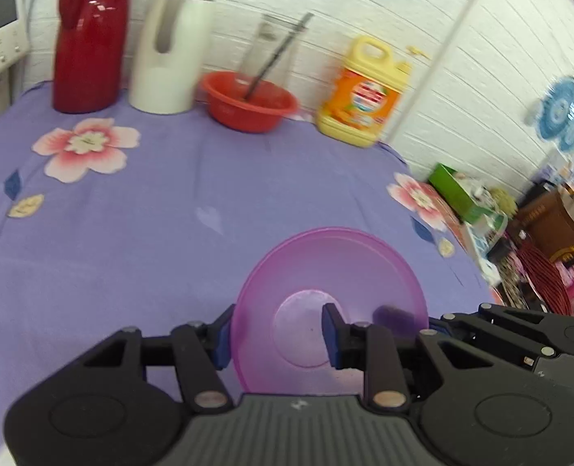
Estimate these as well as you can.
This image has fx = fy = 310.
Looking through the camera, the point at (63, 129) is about 34.8 centimetres away.
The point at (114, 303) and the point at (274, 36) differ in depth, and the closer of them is the point at (114, 303).
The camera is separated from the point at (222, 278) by 28.9 centimetres.
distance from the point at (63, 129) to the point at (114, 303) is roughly 31.2 centimetres
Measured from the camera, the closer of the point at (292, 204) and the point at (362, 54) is the point at (292, 204).
